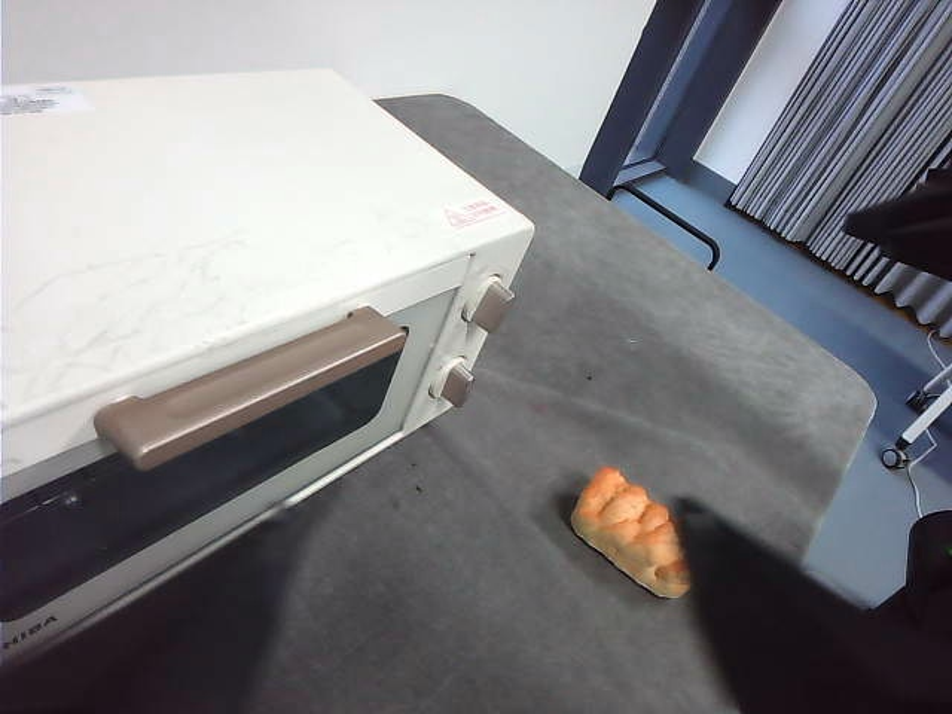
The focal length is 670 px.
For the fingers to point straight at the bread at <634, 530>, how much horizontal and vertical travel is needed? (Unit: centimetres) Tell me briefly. Approximately 10.8 cm to the right and 22.3 cm down.
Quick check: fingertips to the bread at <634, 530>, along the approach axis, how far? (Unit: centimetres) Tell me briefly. 31.8 cm forward.
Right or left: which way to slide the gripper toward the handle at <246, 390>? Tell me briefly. It's left for the handle at <246, 390>.
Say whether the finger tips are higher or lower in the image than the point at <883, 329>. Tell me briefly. In the image, the finger tips appear lower than the point at <883, 329>.
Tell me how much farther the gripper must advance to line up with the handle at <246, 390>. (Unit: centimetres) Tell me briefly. 14.2 cm ahead.
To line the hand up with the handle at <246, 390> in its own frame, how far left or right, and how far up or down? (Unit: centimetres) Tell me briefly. Go 9.7 cm to the left and 3.5 cm down.
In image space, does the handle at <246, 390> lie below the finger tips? No.
